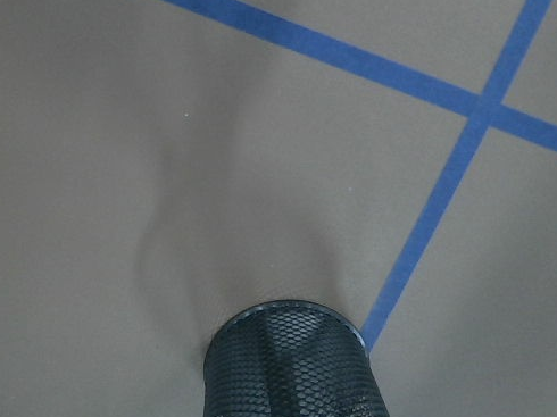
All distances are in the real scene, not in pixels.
> distance from point column 276, row 215 to point column 551, row 203?
12.4 cm.
> How far away from the viewer does point column 21, row 152 sit?
21.8 cm.
> what depth is point column 472, row 377 at
27.6 cm.
> Distance from point column 254, row 9 to point column 472, row 377?
20.9 cm.
> Work out how far point column 21, row 152 is from point column 177, row 51.
8.0 cm.
> depth check: point column 254, row 9 vs point column 435, row 408, which is farther
Point column 435, row 408.
> Which is nearest the camera out of point column 551, row 203 and point column 177, row 51?
Point column 177, row 51.
> How far into the scene is point column 276, row 215, counting from the camera?
23.7 cm.
